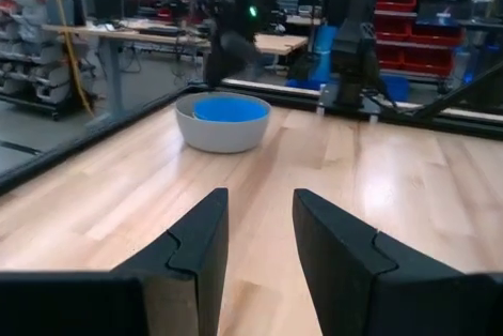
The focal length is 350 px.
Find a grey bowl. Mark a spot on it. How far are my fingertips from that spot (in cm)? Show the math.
Where the fingertips would meet: at (263, 207), depth ≈ 11.0 cm
Grey bowl: at (220, 125), depth ≈ 51.3 cm
Ahead = object depth − fingertip depth = 51.3 − 11.0 = 40.3 cm
Right of the fingertips ≈ -2.6 cm
Down from the fingertips ≈ -5.0 cm
Distance = √(ahead² + right² + down²) = √(40.3² + (-2.6)² + (-5.0)²) = 40.7 cm
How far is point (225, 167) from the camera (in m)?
0.505
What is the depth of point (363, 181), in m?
0.492
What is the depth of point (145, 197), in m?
0.423
